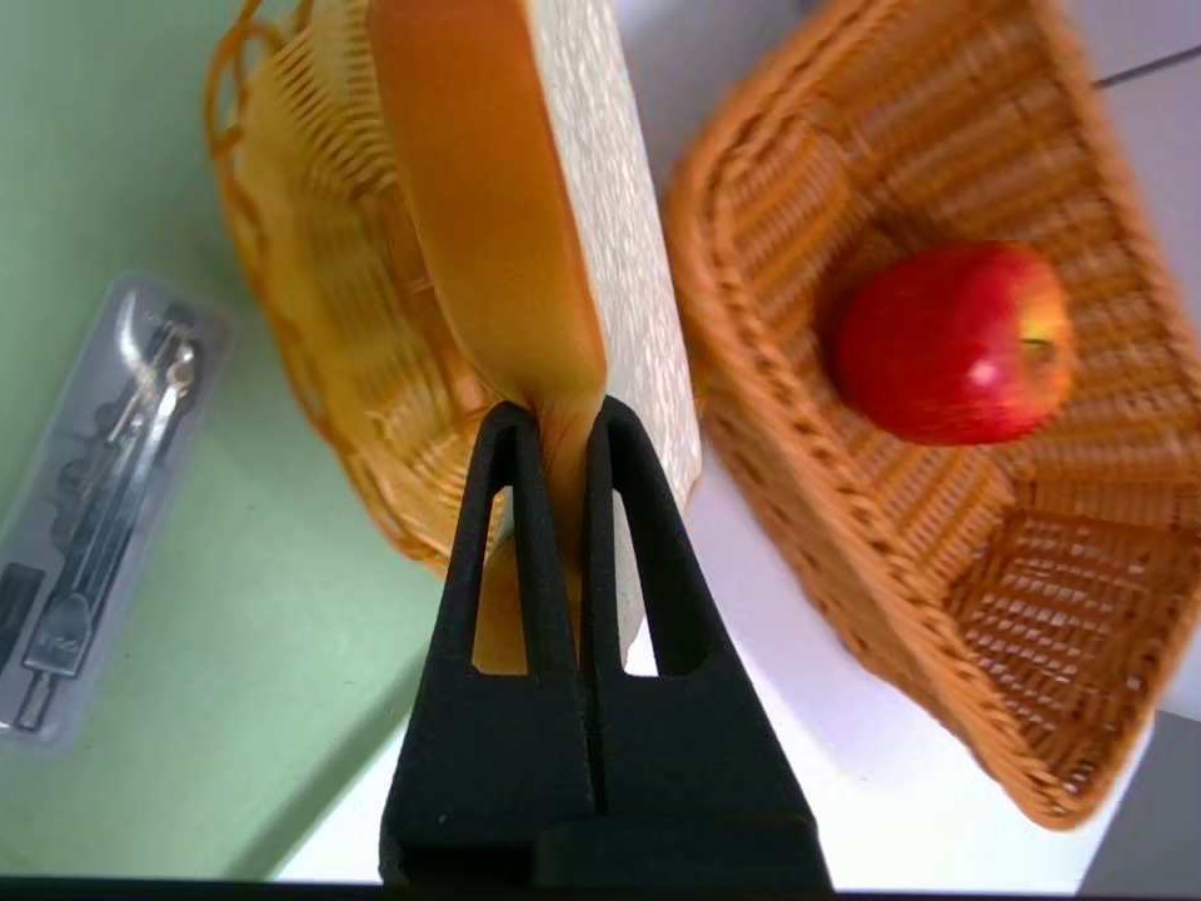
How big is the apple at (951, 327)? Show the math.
Actual span ≈ 7.2 cm
Endpoints: (945, 247), (960, 444)
Span in pixels = sqrt((960 - 945)^2 + (444 - 247)^2) = 198 px
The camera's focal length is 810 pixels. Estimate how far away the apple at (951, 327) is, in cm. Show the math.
Distance = focal length * actual span / span in pixels = 810 * 7.2 / 198 = 29.5 cm
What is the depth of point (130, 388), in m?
0.213
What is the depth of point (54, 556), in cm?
20.5
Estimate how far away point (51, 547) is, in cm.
20.5
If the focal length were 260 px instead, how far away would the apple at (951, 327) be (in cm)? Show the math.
Distance = focal length * actual span / span in pixels = 260 * 7.2 / 198 = 9.5 cm
